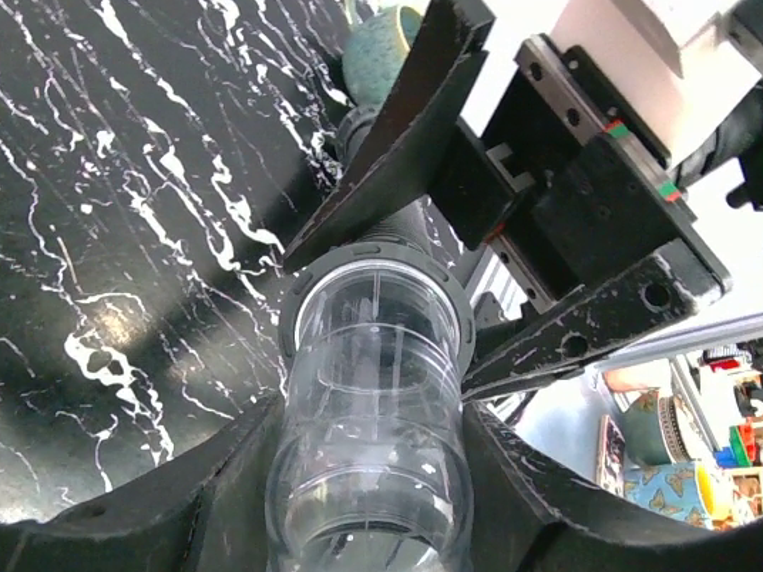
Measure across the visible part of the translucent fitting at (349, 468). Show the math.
Physical size ~ 4.3 cm
Opposite edges: (272, 468), (467, 468)
Apparent size = 467 - 272 = 195 px
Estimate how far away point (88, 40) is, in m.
0.374
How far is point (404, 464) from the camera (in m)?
0.112
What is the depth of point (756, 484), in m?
3.395
